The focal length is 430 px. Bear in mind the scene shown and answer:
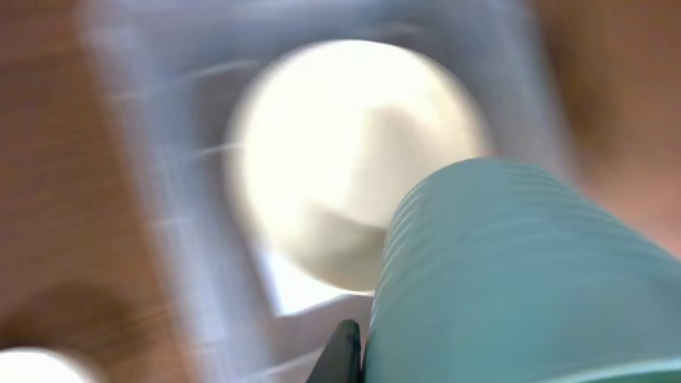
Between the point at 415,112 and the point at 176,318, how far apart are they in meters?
0.28

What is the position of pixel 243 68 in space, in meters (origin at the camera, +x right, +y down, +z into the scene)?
(-0.091, -0.116, 0.410)

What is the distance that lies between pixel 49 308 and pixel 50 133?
15.2cm

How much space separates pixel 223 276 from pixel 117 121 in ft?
0.56

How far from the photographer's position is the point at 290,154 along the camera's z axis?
37.3cm

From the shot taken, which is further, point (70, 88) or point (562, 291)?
point (70, 88)

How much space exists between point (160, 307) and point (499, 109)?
0.38 m

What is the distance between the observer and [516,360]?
6.3 cm

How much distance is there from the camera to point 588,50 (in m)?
0.46

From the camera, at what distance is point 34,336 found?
37.4 centimetres

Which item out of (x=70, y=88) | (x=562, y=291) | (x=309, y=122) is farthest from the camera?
(x=70, y=88)

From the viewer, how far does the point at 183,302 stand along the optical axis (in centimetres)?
38.9

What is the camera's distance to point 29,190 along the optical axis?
0.39 metres

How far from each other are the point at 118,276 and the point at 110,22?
0.755 feet

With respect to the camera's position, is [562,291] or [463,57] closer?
[562,291]

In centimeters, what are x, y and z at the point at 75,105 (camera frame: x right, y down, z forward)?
(-23.5, -7.7, 39.5)

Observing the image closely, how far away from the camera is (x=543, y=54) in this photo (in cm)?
44.9

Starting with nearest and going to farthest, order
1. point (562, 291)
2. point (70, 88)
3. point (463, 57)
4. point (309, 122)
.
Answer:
point (562, 291) → point (309, 122) → point (70, 88) → point (463, 57)

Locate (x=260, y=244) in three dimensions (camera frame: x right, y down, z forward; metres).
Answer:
(-0.073, 0.049, 0.400)

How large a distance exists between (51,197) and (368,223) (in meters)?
0.28

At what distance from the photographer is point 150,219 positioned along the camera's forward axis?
0.39 meters

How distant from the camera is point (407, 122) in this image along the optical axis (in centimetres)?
37.4
